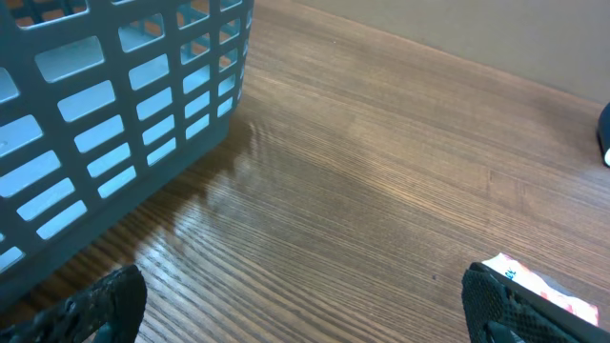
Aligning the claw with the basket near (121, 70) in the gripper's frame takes 9.1 centimetres to the left and 5.1 centimetres up.
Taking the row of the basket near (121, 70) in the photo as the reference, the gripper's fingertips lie below it.
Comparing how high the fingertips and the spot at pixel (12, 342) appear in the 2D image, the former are higher.
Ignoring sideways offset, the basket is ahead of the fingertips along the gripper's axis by 8.9 centimetres.
